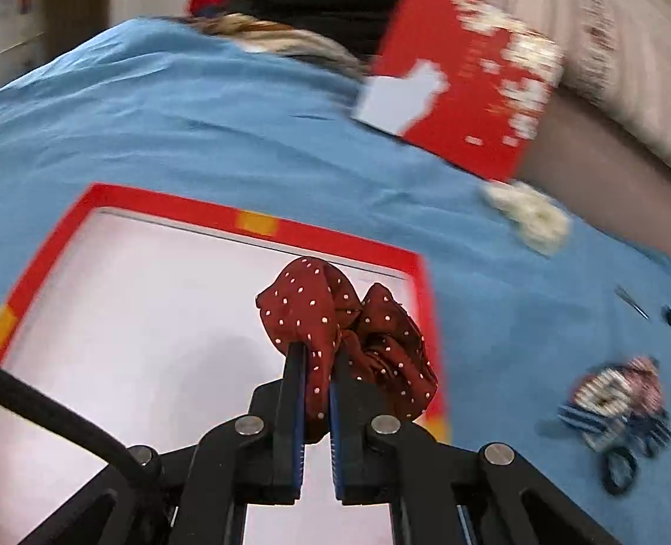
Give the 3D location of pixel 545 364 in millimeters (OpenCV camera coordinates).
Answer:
(191, 84, 285)

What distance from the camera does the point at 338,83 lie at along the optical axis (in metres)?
0.498

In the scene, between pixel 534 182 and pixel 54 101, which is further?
pixel 534 182

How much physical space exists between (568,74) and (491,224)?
0.306m

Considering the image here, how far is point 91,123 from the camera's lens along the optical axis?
0.317 meters

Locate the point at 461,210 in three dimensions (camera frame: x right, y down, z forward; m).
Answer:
(0.145, -0.071, 0.399)

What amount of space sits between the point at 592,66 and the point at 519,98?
0.560 feet

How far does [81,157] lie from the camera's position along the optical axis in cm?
27.9

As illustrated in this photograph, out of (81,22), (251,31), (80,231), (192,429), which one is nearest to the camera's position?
(192,429)

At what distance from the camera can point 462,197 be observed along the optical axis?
16.40 inches

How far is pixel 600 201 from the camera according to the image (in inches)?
21.08

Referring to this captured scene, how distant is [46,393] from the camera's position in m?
0.152

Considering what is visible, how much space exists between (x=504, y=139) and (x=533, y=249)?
161mm

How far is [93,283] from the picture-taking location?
0.678ft

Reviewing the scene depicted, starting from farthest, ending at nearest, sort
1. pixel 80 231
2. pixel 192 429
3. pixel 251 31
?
pixel 251 31 > pixel 80 231 > pixel 192 429

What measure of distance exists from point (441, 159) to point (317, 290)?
0.403 metres

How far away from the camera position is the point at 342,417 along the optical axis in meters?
0.088

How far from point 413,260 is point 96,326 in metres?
0.229

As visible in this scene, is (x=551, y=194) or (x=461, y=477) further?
(x=551, y=194)

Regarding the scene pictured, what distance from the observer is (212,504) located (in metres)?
0.056

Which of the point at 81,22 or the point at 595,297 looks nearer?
the point at 595,297

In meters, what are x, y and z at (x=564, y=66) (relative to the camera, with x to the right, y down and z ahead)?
(0.353, -0.306, 0.405)

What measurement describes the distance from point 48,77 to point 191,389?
0.485 metres
